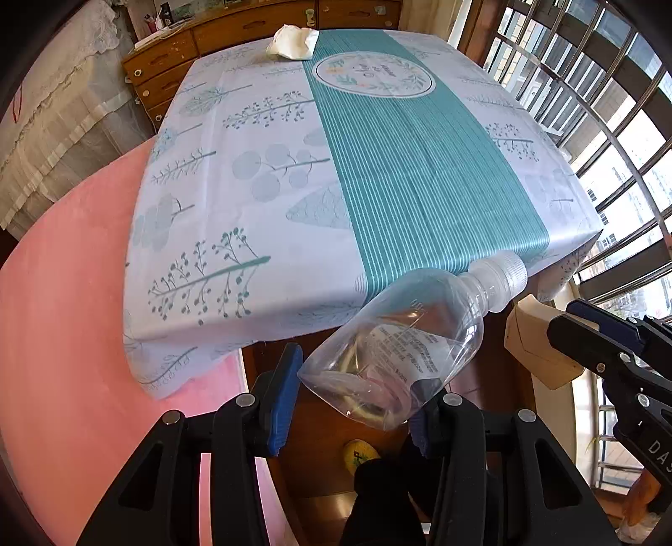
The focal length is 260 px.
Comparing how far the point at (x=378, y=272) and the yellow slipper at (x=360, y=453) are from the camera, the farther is the yellow slipper at (x=360, y=453).
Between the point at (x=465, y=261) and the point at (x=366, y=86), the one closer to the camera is the point at (x=465, y=261).
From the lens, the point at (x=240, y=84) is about 30.6 cm away.
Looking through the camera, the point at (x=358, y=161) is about 24.9 cm away.
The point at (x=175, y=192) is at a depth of 23.5 cm.
